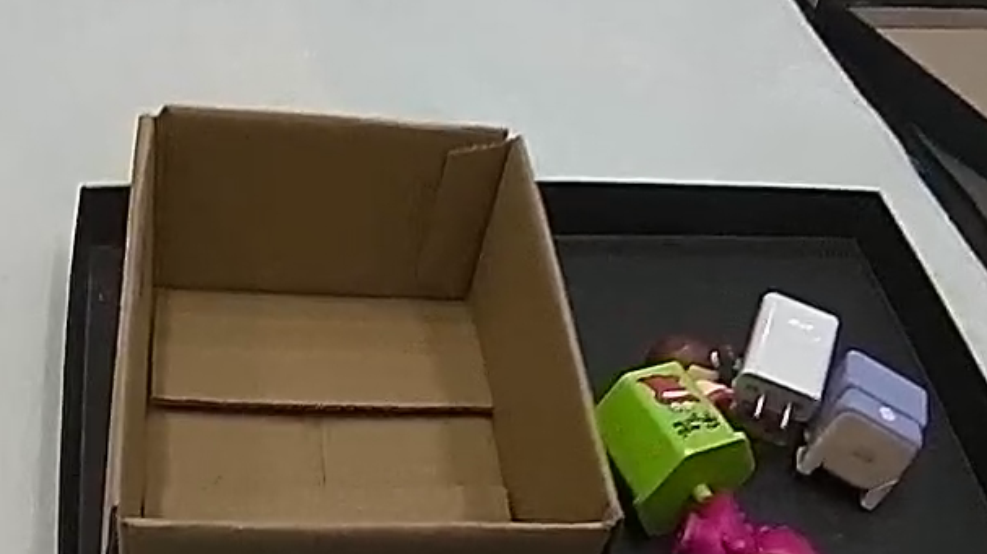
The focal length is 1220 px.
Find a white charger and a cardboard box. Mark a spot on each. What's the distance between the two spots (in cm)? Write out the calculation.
White charger: pixel (791, 341), depth ≈ 51.2 cm
Cardboard box: pixel (358, 467), depth ≈ 48.4 cm
Offset in the image plane ≈ 19.5 cm
Depth offset = 51.2 - 48.4 = 2.8 cm
Straight-line distance = sqrt(offset in the image plane^2 + depth offset^2) = sqrt(19.5^2 + 2.8^2) = 19.7 cm
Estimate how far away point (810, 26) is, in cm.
82.8
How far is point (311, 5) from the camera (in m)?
0.76
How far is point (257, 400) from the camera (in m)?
0.50
